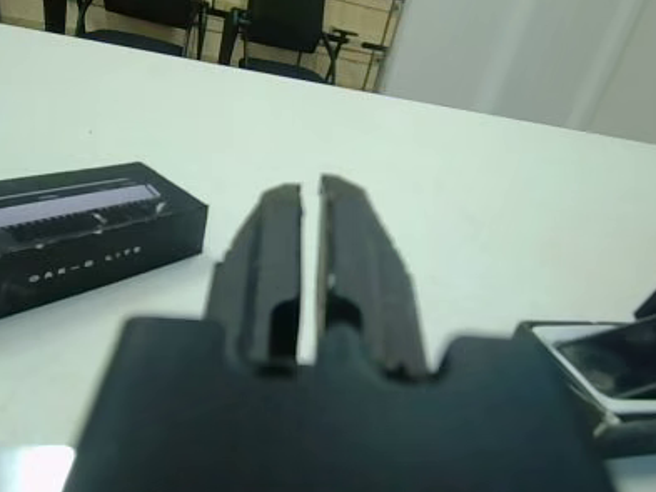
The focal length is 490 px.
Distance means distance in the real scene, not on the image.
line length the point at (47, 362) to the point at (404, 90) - 286.6 centimeters
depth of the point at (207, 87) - 49.8 centimeters
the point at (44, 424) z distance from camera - 13.5 centimeters
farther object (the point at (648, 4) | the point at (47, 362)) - the point at (648, 4)
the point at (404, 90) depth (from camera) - 281.4 centimeters
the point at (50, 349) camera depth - 15.8 centimeters
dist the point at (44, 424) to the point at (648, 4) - 320.6 centimeters
